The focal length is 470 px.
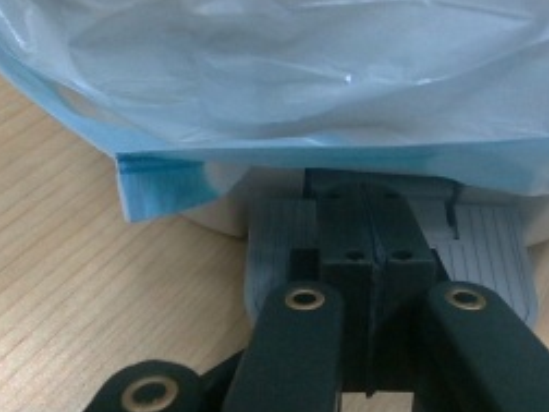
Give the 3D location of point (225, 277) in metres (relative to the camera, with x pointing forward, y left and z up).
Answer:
(0.133, 0.013, -0.020)

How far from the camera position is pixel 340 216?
8.8 centimetres

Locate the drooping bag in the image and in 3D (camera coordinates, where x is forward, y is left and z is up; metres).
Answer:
[343,46], at (0.069, -0.010, 0.023)

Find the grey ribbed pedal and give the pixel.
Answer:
[493, 243]

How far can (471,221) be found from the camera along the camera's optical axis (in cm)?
9.6

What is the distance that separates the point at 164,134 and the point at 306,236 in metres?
0.03

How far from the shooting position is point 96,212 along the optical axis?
14.7 centimetres

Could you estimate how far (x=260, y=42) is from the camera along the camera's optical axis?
0.236 ft

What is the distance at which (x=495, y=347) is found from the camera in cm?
5.9

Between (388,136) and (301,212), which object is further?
(301,212)

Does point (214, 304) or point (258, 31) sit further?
point (214, 304)

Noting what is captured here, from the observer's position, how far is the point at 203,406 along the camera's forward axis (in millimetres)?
58

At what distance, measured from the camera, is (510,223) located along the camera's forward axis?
0.10m

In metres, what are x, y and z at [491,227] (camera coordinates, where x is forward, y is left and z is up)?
(0.095, -0.045, -0.005)

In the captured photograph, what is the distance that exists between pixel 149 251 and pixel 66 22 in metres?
0.07

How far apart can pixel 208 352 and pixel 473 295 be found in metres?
0.07

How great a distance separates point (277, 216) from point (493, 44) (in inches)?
2.04

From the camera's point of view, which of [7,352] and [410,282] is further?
[7,352]

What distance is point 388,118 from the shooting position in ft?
0.24
